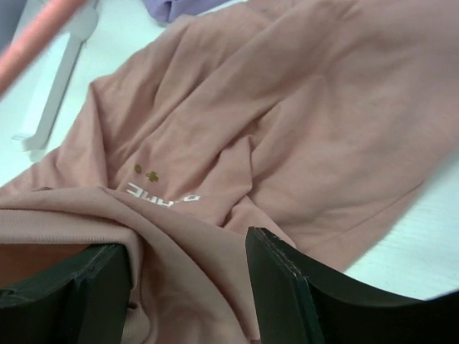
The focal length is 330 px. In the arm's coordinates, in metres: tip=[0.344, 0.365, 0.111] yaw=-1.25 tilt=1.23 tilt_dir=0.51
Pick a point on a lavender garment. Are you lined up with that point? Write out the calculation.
Lavender garment: pixel (165, 5)
Going straight down, the gripper lands at: (190, 234)
Offset right in the image ≈ -0.076 m
Offset up in the image ≈ 0.261 m
Image right, in the arm's axes = (cos(yaw), sin(yaw)) = (cos(-1.25), sin(-1.25)) = (0.315, -0.949)
Image up, in the arm's axes = (-sin(yaw), cos(yaw)) = (0.949, 0.315)
Move = offset right × image right + offset up × image up = -0.076 × (0.315, -0.949) + 0.261 × (0.949, 0.315) = (0.224, 0.154) m
Target = tip + move = (0.344, 0.365) + (0.224, 0.154) = (0.568, 0.519) m
Distance to move = √(0.224² + 0.154²) = 0.272 m
Lined up (within 0.02 m)? 0.272 ≥ 0.02, so no
